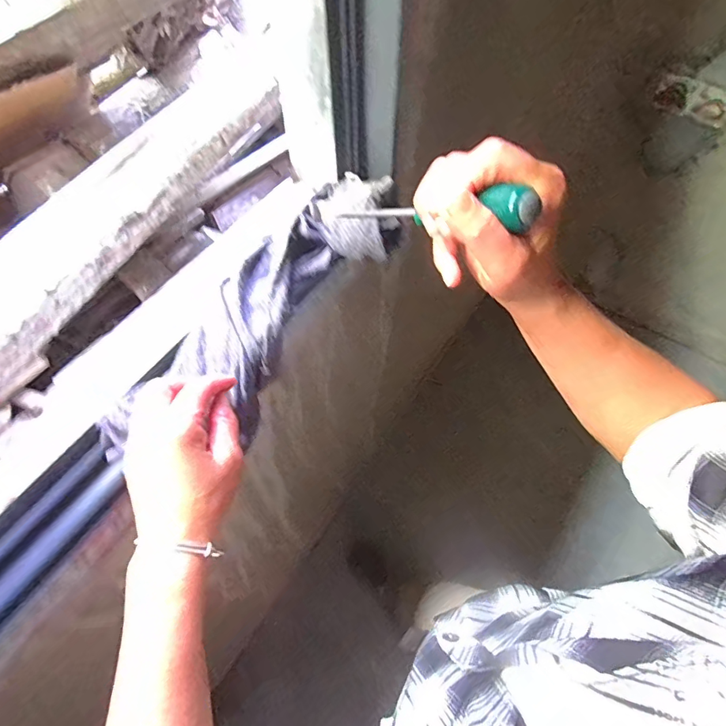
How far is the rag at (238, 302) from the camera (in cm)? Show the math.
Opposite edges: (358, 177), (112, 460)
Actual size ≈ 38.3 cm
Size in the image = √((358 - 112)² + (460 - 177)²) = 375 px
Focal length ≈ 450 px
Distance from the camera = focal length · actual size / size in the image = 450 · 38.3 / 375 = 46.0 cm
